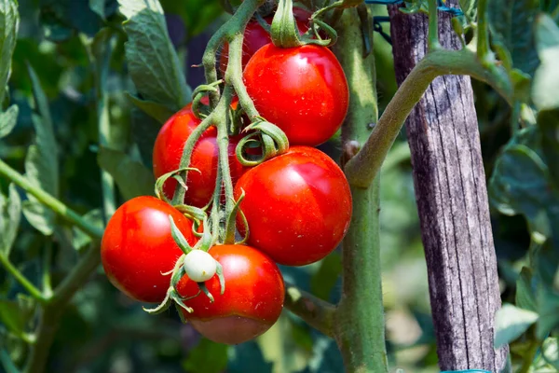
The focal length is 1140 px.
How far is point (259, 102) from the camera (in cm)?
60.4
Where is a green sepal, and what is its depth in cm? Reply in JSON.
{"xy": [265, 140], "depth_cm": 58.5}
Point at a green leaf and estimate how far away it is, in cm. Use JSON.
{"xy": [42, 161], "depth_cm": 79.2}
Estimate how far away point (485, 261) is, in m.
0.65
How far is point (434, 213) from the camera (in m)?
0.66
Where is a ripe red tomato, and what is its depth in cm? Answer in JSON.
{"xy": [296, 206], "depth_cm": 57.6}
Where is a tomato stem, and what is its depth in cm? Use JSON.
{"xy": [412, 97], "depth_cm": 58.0}
